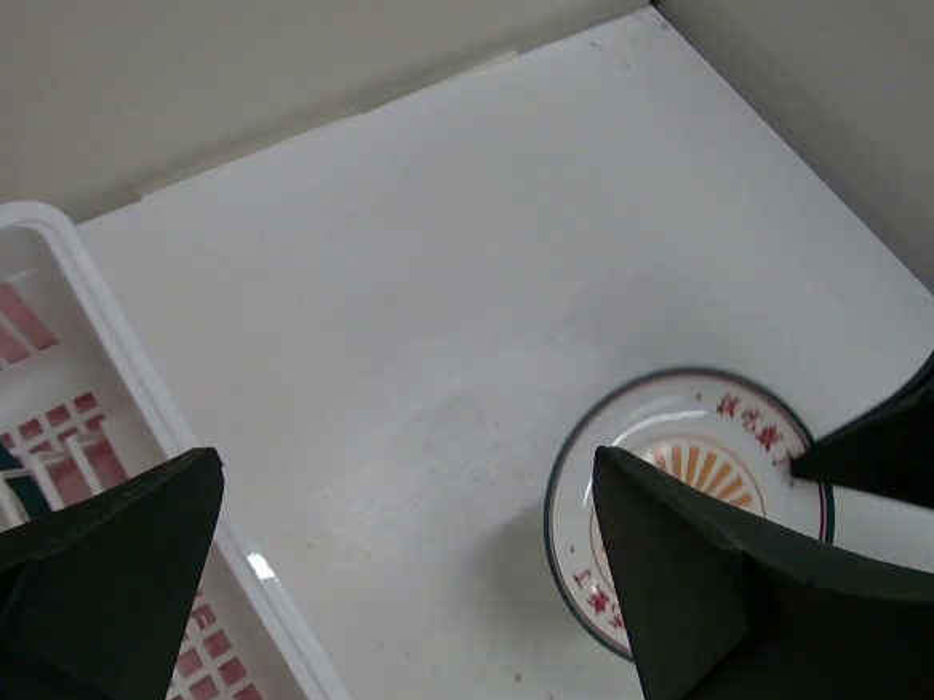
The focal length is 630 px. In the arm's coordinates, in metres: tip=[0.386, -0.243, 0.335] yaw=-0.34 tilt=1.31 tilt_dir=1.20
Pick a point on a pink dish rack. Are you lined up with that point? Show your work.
Pink dish rack: pixel (23, 336)
Going straight down, the gripper lands at: (354, 601)
Error right in the image ≈ -0.233 m
Error up in the image ≈ 0.161 m
Image right, in the arm's axes = (cos(yaw), sin(yaw)) = (cos(-0.34), sin(-0.34)) = (0.943, -0.333)
Image up, in the arm's axes = (-sin(yaw), cos(yaw)) = (0.333, 0.943)
Move = error right × image right + error up × image up = -0.233 × (0.943, -0.333) + 0.161 × (0.333, 0.943) = (-0.166, 0.229) m
New position = tip + move = (0.386, -0.243) + (-0.166, 0.229) = (0.220, -0.014) m
Length of the move = √((-0.166)² + 0.229²) = 0.283 m
Lined up (within 0.02 m)? 0.283 ≥ 0.02, so no
